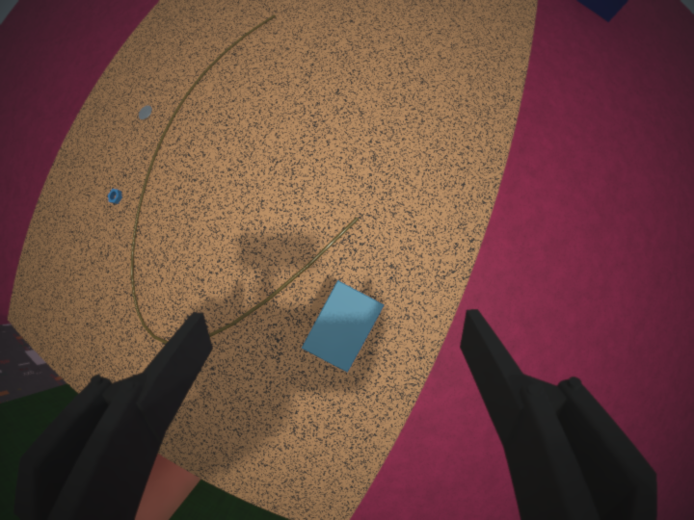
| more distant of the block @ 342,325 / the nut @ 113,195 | the nut |
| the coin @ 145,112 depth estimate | 31.8 centimetres |
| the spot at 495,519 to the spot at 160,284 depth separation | 69.7 centimetres |
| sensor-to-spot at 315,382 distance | 29.3 centimetres |
